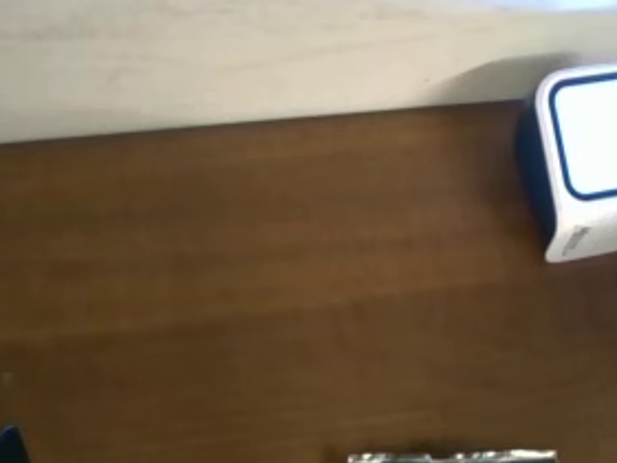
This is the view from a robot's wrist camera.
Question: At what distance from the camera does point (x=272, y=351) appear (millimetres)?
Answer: I'd say 497 mm.

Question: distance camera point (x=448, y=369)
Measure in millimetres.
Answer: Roughly 493 mm.

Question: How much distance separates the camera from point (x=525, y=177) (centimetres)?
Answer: Its depth is about 53 cm.

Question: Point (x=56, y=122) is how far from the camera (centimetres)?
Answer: Close to 54 cm.

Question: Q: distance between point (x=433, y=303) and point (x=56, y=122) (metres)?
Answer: My estimate is 0.30 m.

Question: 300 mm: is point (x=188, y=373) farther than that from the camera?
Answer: yes

